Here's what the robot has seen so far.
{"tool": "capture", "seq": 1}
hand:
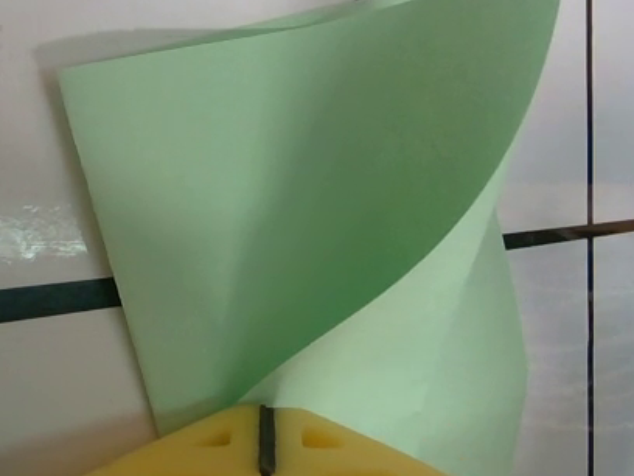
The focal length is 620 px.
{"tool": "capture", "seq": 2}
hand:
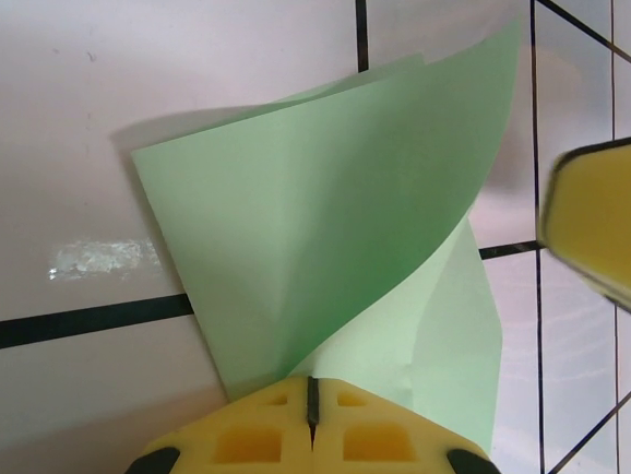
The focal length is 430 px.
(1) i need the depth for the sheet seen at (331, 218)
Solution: ~9.9 cm
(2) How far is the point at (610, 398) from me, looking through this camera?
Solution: ~23.8 cm
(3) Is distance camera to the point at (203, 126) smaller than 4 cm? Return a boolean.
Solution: False
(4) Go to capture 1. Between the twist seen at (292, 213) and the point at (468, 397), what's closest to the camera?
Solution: The twist seen at (292, 213)
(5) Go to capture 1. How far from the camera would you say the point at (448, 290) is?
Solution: ~12.4 cm
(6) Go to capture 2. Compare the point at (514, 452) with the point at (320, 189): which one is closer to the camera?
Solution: The point at (320, 189)
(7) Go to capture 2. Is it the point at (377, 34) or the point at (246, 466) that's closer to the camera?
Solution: The point at (246, 466)
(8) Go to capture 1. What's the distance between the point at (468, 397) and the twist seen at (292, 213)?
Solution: ~6.6 cm
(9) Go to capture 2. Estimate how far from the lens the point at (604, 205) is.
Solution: ~6.1 cm
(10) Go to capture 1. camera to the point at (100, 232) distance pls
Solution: ~7.8 cm
